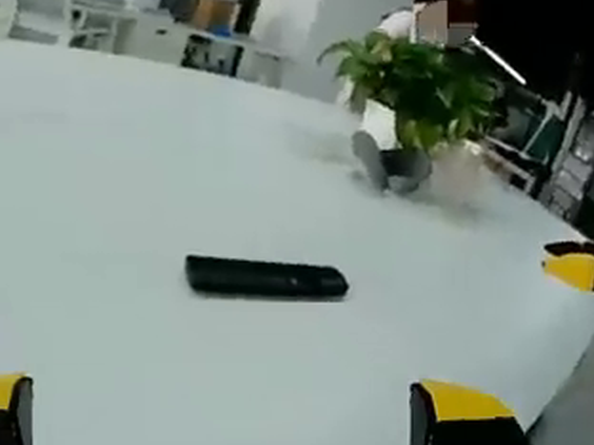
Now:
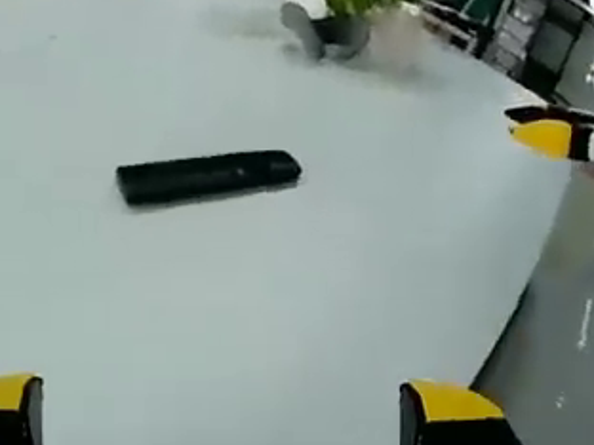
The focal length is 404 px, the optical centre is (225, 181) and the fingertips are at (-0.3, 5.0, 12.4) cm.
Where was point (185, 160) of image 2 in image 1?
[247, 262]
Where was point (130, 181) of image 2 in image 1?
[196, 269]
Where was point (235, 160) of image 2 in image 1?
[291, 270]
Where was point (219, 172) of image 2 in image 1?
[276, 277]
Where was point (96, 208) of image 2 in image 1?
[156, 287]
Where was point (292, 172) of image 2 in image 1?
[340, 288]
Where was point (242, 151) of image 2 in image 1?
[299, 263]
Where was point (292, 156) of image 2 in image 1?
[342, 274]
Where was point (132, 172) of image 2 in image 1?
[199, 261]
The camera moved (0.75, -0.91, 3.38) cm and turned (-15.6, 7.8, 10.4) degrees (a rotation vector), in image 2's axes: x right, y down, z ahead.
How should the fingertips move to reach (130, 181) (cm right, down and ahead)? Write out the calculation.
In image 1: (196, 269)
Lens distortion: too large to triangulate
Depth by eye: about 28.1 cm
Right of the camera: about -6.8 cm
Down from the camera: about 0.0 cm
Offset = (right, down, depth) - fingertips = (-6.8, 0.0, 28.1) - (-0.3, 5.0, 12.4) = (-6.5, -5.0, 15.7) cm
Is that point where the fingertips would close? no
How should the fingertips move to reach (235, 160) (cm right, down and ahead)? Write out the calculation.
In image 1: (291, 270)
Lens distortion: too large to triangulate
Depth by eye: about 32.6 cm
Right of the camera = (x - centre x) * depth / focal length = (235 - 225) * 32.6 / 404 = 0.8 cm
Down from the camera = (y - centre y) * depth / focal length = (160 - 181) * 32.6 / 404 = -1.7 cm
Offset = (right, down, depth) - fingertips = (0.8, -1.7, 32.6) - (-0.3, 5.0, 12.4) = (1.1, -6.7, 20.2) cm
Is that point where the fingertips would close? no
